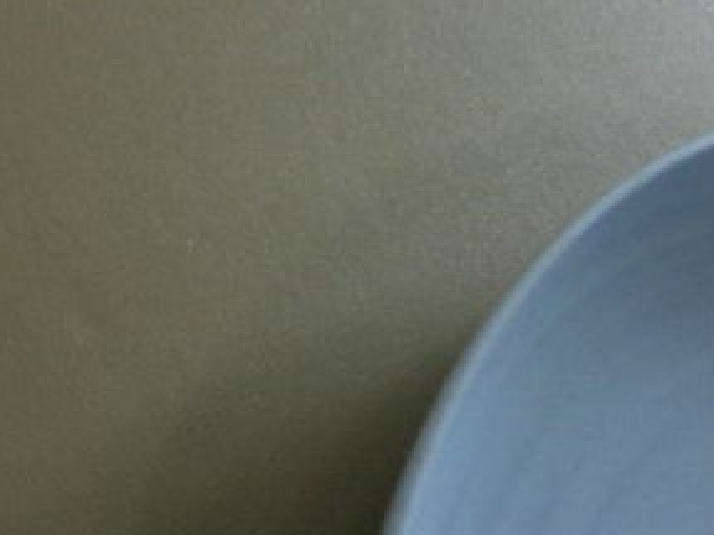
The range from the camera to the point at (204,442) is 0.172 m.
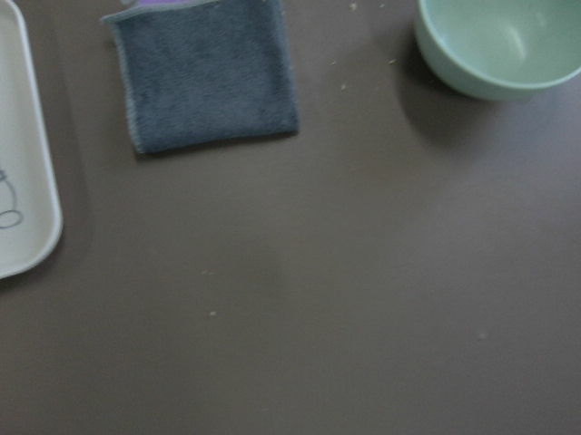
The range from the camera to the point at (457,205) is 0.315 m.
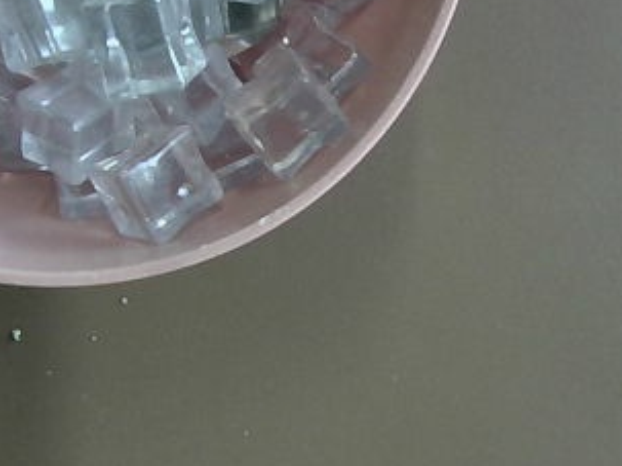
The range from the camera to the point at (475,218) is 0.328 m.
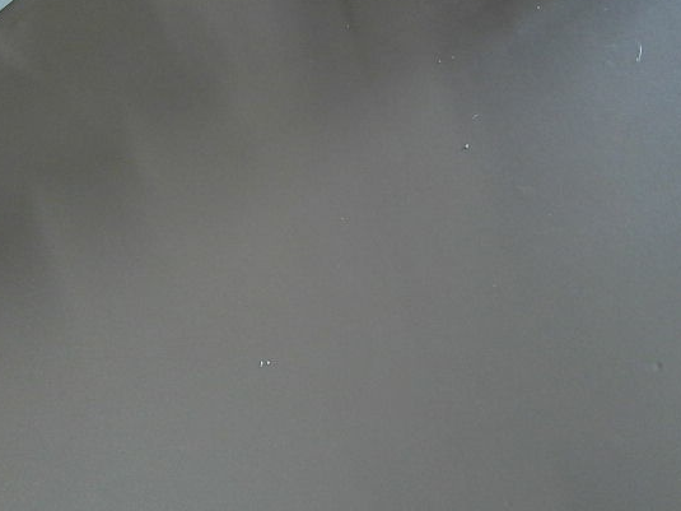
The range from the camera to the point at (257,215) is 0.344 m.
